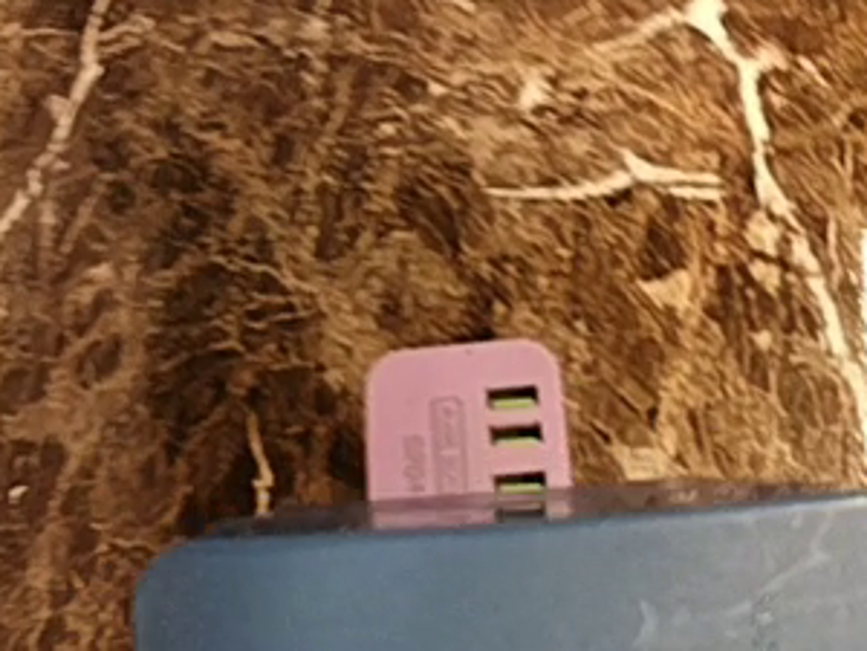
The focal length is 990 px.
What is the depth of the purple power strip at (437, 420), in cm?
24.2
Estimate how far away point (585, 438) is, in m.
0.268
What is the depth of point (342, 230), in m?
0.297
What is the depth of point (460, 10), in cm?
32.0
